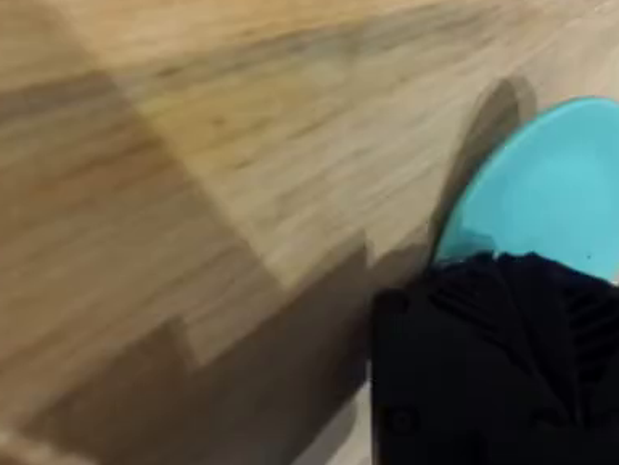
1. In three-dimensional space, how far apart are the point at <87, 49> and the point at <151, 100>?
1.2 cm
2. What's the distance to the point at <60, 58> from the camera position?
7.4 cm
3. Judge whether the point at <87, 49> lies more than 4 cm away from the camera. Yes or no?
yes
